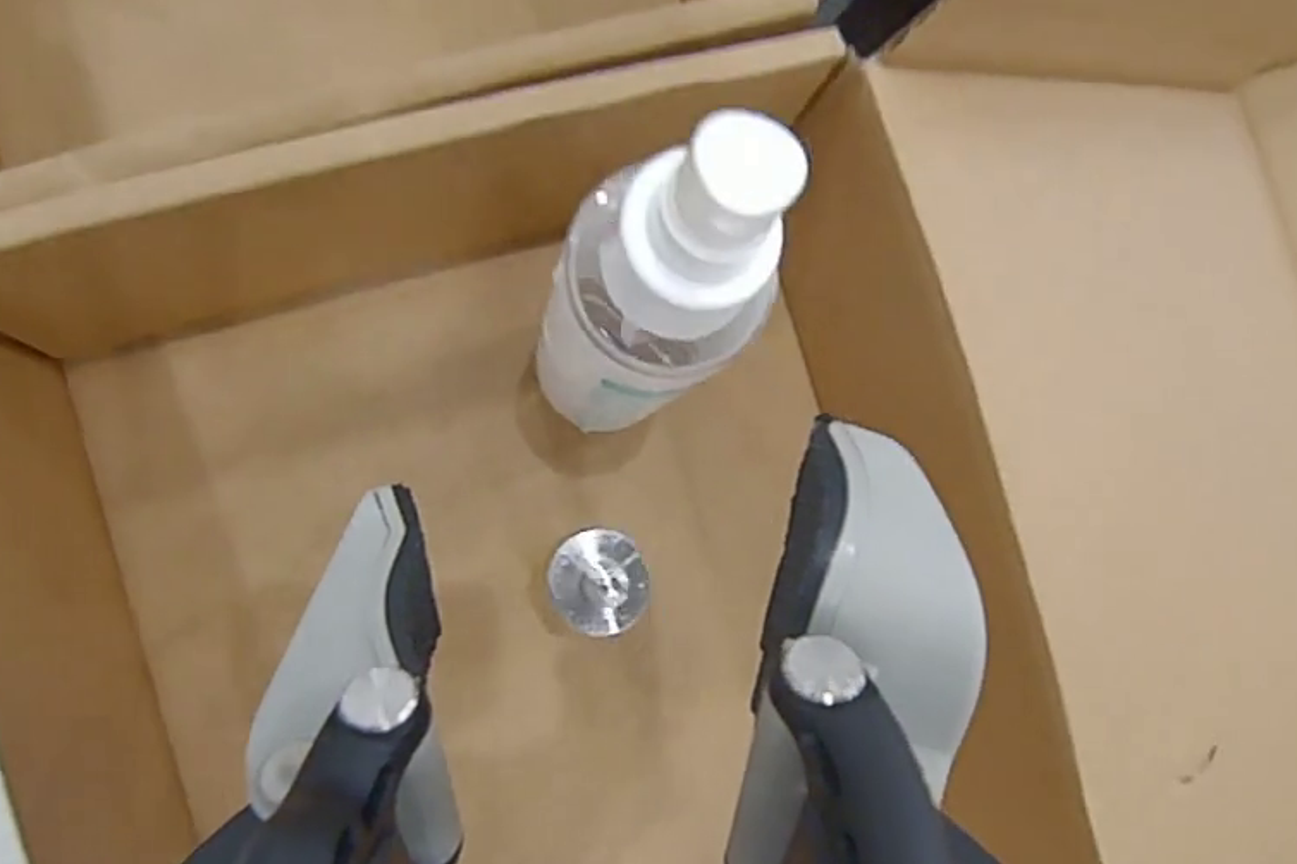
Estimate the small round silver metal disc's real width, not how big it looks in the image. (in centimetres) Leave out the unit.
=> 2.9
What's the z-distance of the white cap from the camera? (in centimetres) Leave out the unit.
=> 12.7
